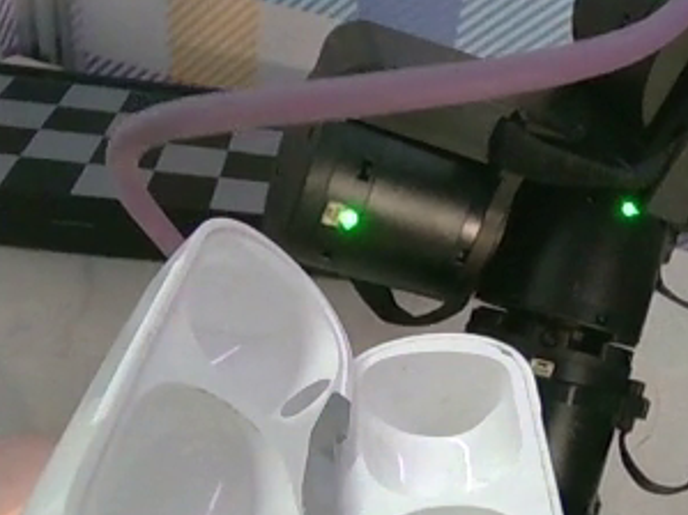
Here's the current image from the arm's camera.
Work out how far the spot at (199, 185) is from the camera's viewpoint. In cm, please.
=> 57.4
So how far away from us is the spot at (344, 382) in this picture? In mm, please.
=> 93
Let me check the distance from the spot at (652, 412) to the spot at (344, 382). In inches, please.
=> 17.1
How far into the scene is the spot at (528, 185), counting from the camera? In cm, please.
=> 27.6
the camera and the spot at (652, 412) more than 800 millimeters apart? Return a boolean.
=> false
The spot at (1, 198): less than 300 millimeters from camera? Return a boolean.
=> false
